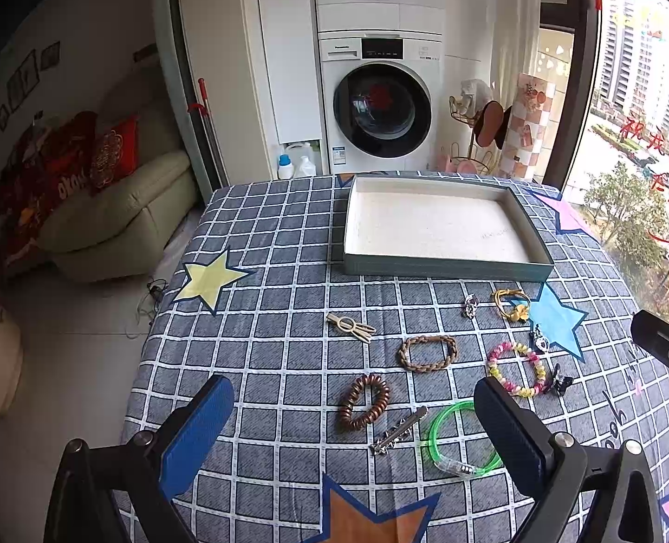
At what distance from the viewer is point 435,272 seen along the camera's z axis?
1.125 feet

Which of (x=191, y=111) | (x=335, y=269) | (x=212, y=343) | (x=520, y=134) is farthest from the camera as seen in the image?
(x=191, y=111)

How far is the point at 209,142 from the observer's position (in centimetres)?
104.8

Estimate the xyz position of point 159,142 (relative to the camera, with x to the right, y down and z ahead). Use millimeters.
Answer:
(-907, -682, 1172)

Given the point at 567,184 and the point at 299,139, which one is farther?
the point at 299,139

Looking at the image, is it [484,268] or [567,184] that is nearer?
[484,268]

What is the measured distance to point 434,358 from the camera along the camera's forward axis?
0.28 meters

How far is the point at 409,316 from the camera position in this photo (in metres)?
0.32

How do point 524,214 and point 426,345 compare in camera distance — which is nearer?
point 426,345

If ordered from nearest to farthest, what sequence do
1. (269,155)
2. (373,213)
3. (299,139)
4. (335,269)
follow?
1. (335,269)
2. (373,213)
3. (269,155)
4. (299,139)

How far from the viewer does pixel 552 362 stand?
247mm

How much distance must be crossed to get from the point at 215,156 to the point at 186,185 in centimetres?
24.4

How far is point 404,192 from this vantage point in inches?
19.36

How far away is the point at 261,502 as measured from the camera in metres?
0.19

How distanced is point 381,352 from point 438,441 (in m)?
0.11

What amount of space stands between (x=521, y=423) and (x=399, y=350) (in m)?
0.22

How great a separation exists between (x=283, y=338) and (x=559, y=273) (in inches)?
15.96

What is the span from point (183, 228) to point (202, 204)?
0.556 ft

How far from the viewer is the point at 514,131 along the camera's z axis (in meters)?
0.90

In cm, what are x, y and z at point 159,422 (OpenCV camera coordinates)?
(-20.1, 16.2, 24.5)

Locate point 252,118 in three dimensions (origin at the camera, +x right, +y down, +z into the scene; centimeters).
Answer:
(-35.0, -65.0, 105.3)

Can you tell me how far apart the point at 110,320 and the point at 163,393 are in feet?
3.80

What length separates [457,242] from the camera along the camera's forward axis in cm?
38.9
